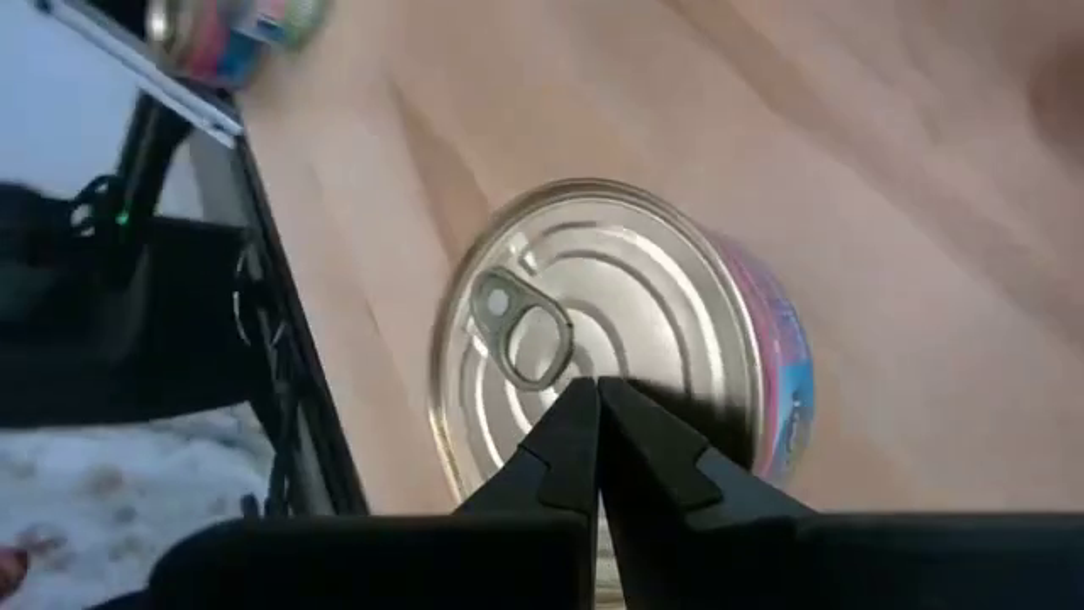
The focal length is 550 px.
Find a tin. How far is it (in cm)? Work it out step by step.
Location: (209, 53)
Edge pixels: (146, 29), (261, 52)
Size in the image = √((261 - 146)² + (52 - 29)²) = 117 px
Real size ≈ 7.0 cm
Distance = focal length × real size / size in the image = 550 × 7.0 / 117 = 32.9 cm
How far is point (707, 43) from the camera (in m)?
0.15
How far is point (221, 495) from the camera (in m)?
1.77
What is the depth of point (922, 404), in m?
0.11
